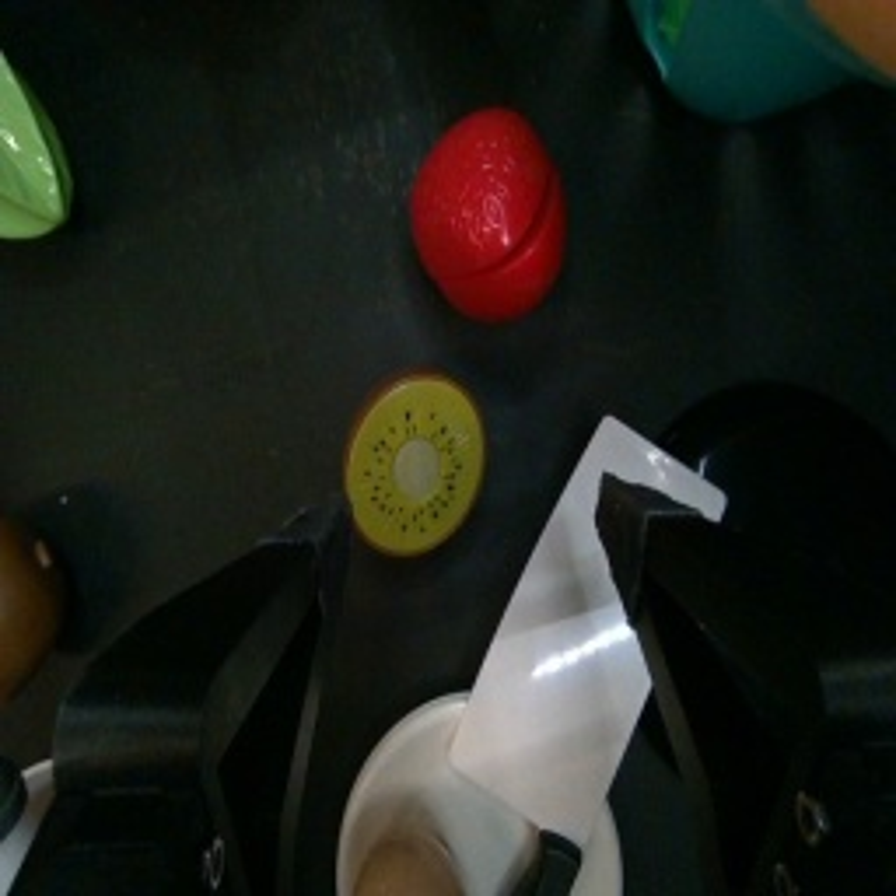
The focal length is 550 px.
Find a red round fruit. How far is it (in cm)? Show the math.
Location: (488, 208)
Edges: (418, 257), (558, 179)
Apparent span = √((558 - 418)² + (257 - 179)²) = 160 px
Physical span ≈ 5.6 cm
Depth = focal length · physical span / apparent span = 550 · 5.6 / 160 = 19.2 cm
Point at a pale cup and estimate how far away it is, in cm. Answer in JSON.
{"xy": [449, 817], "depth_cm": 22.2}
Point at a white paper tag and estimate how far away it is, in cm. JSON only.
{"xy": [589, 635], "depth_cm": 21.8}
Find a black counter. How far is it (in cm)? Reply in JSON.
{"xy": [211, 320], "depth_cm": 24.1}
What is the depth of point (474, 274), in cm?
20.0
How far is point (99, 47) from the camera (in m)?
0.24
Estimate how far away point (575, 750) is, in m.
0.22
